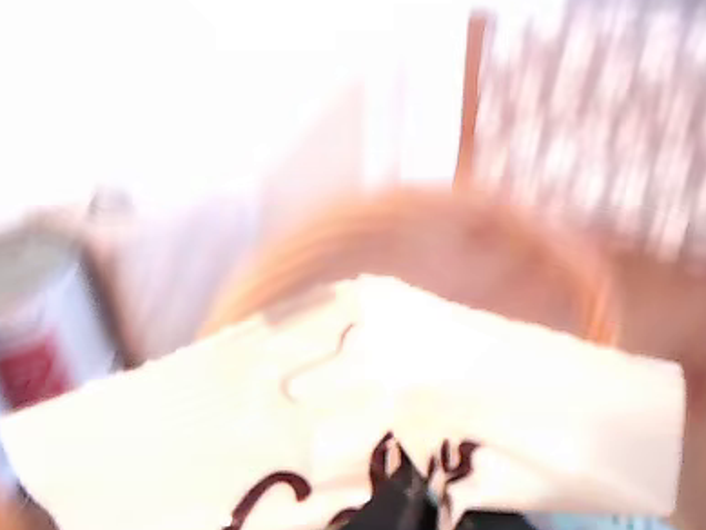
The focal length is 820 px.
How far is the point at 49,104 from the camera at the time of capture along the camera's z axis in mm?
604

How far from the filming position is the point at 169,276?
1.934ft

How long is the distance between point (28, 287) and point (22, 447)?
43.6 centimetres

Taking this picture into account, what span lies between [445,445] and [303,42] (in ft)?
2.213

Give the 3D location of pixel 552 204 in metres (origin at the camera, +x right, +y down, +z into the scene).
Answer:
(0.193, -0.059, 0.786)

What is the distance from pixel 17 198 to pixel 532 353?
1.838 ft

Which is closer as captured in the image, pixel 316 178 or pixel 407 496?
pixel 407 496

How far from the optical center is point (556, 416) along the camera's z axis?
11.0 centimetres

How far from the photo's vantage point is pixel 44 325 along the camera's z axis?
21.07 inches

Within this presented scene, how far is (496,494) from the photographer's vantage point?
0.103 m

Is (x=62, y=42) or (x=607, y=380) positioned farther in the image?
(x=62, y=42)

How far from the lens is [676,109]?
0.655 m

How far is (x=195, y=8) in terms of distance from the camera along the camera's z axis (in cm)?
66.3

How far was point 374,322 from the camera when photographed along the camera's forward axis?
0.416 ft

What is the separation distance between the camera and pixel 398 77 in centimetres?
84.0

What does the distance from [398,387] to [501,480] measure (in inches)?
0.86

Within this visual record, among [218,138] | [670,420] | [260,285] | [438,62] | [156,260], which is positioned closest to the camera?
[670,420]

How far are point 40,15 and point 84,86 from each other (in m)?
0.056

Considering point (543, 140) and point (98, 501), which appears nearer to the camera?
point (98, 501)

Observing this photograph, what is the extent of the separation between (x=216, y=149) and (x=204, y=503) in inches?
24.17

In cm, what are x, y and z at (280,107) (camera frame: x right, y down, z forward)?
(-6.4, -14.0, 74.7)

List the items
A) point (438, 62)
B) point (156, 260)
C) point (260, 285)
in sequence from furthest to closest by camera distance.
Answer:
point (438, 62), point (156, 260), point (260, 285)

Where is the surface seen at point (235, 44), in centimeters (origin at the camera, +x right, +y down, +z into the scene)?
(-9.7, -18.2, 69.6)
